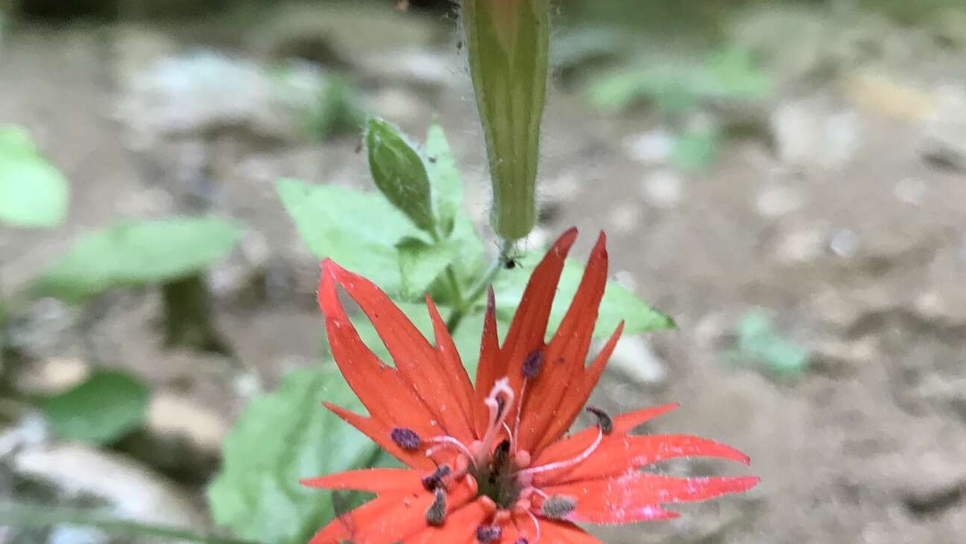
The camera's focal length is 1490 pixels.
Depth estimate for the red flower near 501,467, please.
1: 0.066 metres
2: 0.093 metres
3: 0.132 metres
Answer:
3: 0.132 metres
